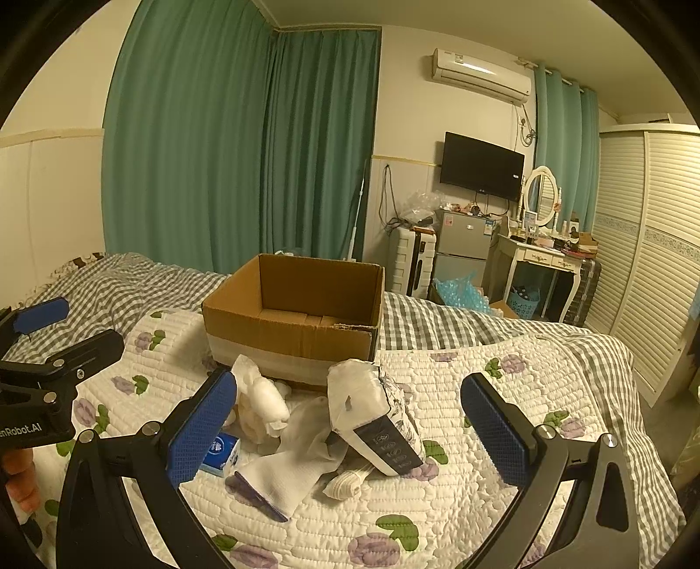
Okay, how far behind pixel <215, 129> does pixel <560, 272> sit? 0.56m.
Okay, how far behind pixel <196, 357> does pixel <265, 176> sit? 1.58m.
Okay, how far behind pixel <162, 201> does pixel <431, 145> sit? 0.77m.
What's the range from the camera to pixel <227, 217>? 1.59m.
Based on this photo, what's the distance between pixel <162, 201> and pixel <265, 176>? 1.08m.
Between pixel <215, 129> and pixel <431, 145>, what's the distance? 1.51m.
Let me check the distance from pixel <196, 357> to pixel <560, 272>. 2.50m.
